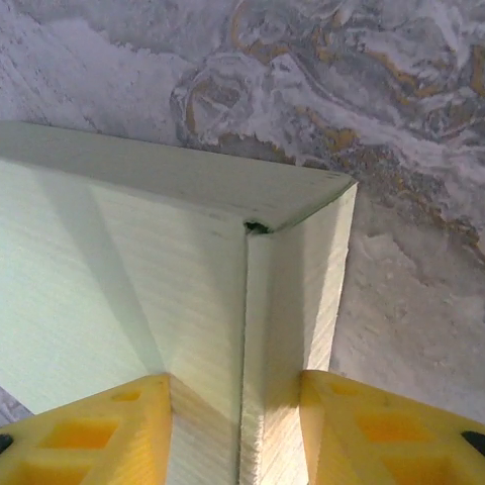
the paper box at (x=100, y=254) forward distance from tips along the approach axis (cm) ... 1.2
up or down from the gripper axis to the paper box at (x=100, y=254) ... up
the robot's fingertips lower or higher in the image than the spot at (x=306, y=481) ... higher
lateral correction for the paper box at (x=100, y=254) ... left
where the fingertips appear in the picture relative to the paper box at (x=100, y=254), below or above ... below
